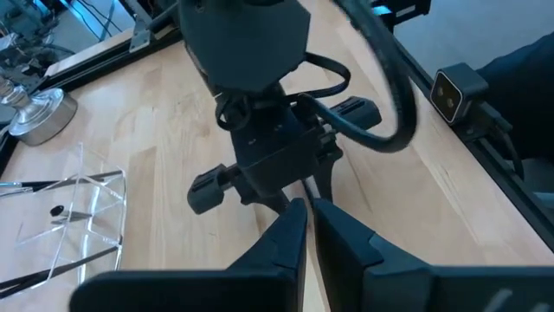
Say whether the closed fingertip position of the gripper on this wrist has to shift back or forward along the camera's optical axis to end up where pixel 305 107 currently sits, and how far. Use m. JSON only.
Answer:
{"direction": "forward", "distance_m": 0.078}

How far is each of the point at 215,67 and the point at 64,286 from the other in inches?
14.34

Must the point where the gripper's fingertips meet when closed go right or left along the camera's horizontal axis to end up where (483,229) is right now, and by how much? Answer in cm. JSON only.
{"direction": "right", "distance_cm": 16.5}

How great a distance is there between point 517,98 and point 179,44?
2.495 feet

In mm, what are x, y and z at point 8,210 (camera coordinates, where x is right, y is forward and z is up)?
(-458, 469, -87)

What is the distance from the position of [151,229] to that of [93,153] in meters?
0.22

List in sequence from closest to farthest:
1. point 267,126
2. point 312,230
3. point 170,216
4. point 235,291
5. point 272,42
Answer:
point 235,291, point 272,42, point 267,126, point 312,230, point 170,216

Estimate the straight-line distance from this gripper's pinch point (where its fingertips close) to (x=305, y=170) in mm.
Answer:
87

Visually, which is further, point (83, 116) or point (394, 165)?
point (83, 116)

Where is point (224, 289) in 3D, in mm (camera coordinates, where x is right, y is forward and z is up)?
(-7, 36, -17)

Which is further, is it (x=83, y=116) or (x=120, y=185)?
(x=83, y=116)

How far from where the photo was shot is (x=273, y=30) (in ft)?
0.50

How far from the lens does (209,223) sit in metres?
0.33

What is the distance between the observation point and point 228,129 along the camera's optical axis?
0.589 feet

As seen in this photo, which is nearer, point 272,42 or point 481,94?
point 272,42

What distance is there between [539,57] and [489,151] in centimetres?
53.1

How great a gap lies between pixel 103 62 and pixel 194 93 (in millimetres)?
312

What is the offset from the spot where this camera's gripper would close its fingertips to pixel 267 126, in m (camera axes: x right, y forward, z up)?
(-0.018, 0.081, 0.041)

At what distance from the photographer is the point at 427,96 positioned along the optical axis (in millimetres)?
328

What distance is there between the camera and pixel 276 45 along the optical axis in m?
0.16

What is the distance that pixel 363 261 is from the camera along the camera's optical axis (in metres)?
0.06

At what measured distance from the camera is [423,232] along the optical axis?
0.25m

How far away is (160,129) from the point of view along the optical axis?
1.500 ft

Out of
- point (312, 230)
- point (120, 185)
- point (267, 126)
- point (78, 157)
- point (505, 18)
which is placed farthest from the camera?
point (505, 18)

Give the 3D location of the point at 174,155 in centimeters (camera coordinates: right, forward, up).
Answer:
(-15.4, 41.2, 0.5)

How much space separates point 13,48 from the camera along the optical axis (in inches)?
105.99

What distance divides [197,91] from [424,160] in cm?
36.8
